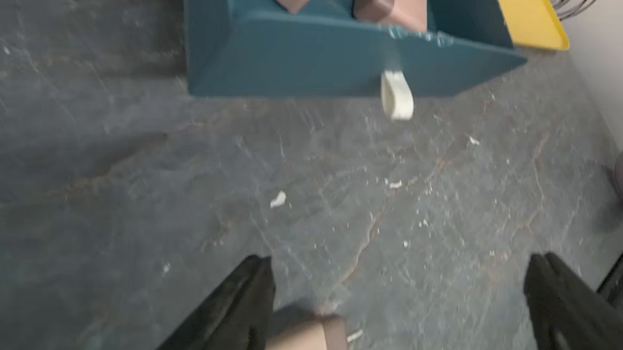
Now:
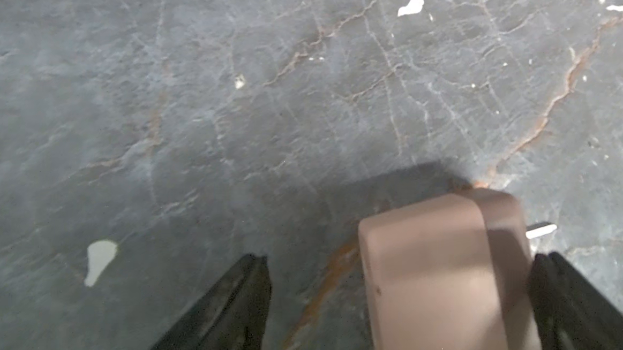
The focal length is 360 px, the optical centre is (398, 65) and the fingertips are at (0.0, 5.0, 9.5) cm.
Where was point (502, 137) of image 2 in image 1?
[332, 277]
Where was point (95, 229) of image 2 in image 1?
out of view
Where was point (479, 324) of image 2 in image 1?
out of view
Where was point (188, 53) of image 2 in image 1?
[131, 252]
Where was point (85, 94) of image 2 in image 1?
[52, 294]
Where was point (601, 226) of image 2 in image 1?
[389, 324]
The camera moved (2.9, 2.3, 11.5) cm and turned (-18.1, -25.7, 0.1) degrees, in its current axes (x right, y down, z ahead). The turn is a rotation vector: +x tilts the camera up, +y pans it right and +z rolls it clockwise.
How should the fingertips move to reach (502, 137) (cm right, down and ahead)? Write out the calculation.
Match in image 1: (332, 277)
Lens distortion: small
Without the rotation = (332, 277) rotated by (18.1, 25.7, -0.1) degrees = (496, 145)
Shift in y = 145 - 137 = 8 px, too small to triangulate
Estimated depth ≈ 13.5 cm
Right of the camera ≈ 3.9 cm
Down from the camera ≈ 2.5 cm
Offset = (right, down, depth) - fingertips = (3.9, 2.5, 13.5) - (0.0, 5.0, 9.5) = (3.9, -2.5, 4.0) cm
Is that point where the fingertips would close? no
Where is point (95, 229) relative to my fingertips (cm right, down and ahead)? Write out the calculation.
Match in image 1: out of view, so can't triangulate
Estimated depth ≈ 9.8 cm
Right of the camera ≈ -8.2 cm
Down from the camera ≈ 4.2 cm
Offset = (right, down, depth) - fingertips = (-8.2, 4.2, 9.8) - (0.0, 5.0, 9.5) = (-8.2, -0.8, 0.3) cm
Is that point where the fingertips would close? no
